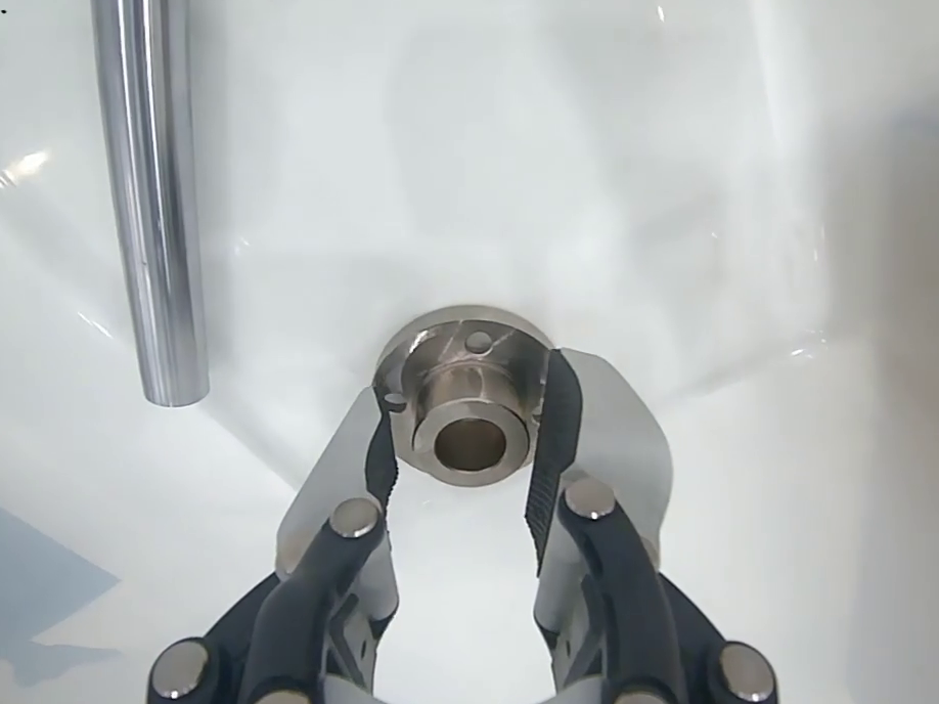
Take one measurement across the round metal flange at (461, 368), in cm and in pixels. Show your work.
Actual size ~ 4.7 cm
Edge pixels: (442, 481), (472, 306)
Size in the image = sqrt((472 - 442)**2 + (481 - 306)**2) = 178 px
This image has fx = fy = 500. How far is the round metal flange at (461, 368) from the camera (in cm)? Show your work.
Depth = focal length * actual size / size in the image = 500 * 4.7 / 178 = 13.2 cm
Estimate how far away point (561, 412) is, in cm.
10.9
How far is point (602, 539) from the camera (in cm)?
8.0
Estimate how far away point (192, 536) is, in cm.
17.7
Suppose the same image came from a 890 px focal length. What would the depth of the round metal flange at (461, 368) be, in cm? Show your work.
Depth = focal length * actual size / size in the image = 890 * 4.7 / 178 = 23.5 cm
